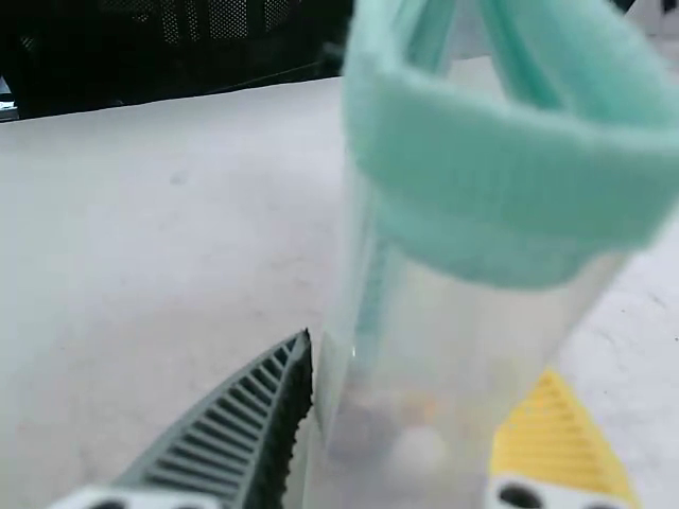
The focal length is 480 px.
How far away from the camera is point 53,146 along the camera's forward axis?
0.387 meters

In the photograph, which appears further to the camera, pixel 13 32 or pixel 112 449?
pixel 13 32

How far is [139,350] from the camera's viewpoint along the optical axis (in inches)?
10.49

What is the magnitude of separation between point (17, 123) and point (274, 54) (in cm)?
28.1

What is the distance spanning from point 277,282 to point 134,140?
0.196 metres

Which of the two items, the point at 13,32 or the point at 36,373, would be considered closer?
the point at 36,373

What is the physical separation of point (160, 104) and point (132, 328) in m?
0.244

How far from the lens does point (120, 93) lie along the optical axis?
543 mm

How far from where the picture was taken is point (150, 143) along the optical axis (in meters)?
0.398

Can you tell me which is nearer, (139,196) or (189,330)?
(189,330)

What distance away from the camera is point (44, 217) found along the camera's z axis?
1.094 ft

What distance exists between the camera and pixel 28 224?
12.91 inches

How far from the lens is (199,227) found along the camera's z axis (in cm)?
33.6

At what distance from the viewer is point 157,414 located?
242 mm

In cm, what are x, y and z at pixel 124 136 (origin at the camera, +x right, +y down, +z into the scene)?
(-18.0, -9.9, 40.2)

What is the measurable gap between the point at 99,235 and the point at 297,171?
0.152 m

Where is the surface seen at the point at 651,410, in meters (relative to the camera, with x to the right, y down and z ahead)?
(0.168, 0.084, 0.258)
